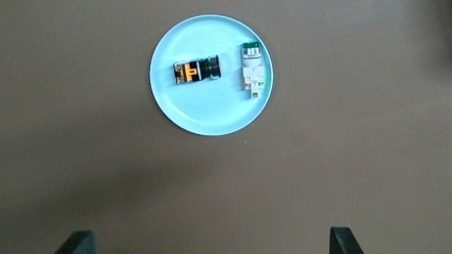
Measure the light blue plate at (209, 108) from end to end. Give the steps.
Actual size ≈ 18.4 cm
Endpoints: (150, 74), (272, 74)
Apparent size = 272 − 150 = 122 px
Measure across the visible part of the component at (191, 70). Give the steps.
Actual size ≈ 6.7 cm
Endpoints: (174, 73), (219, 66)
Apparent size = √((219 − 174)² + (73 − 66)²) = 46 px
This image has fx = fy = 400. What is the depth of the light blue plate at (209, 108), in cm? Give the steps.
Distance = focal length × actual size / apparent size = 400 × 18.4 / 122 = 60.3 cm
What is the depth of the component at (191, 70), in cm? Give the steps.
Distance = focal length × actual size / apparent size = 400 × 6.7 / 46 = 58.3 cm
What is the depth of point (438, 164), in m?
0.638
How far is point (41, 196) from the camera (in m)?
0.649
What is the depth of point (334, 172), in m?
0.641
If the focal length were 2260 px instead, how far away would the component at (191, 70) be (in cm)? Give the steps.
Distance = focal length × actual size / apparent size = 2260 × 6.7 / 46 = 329.2 cm
